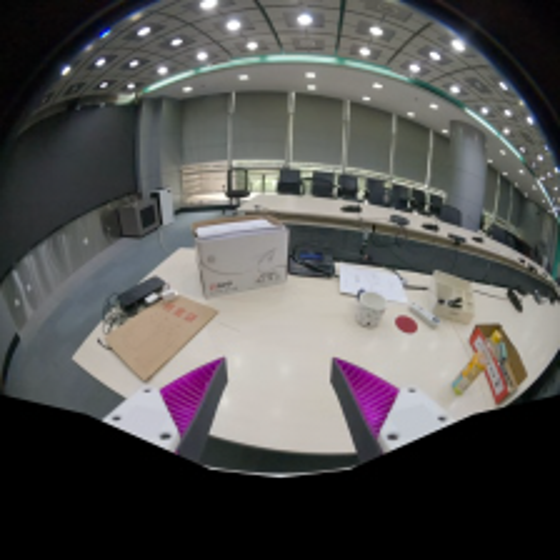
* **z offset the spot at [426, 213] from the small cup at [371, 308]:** 169 inches
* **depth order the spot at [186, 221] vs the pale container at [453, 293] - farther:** the spot at [186, 221]
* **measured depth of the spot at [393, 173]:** 191 inches
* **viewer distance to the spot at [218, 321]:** 26 inches
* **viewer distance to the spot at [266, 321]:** 26 inches
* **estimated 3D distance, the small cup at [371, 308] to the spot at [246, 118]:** 210 inches
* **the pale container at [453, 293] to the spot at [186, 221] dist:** 182 inches
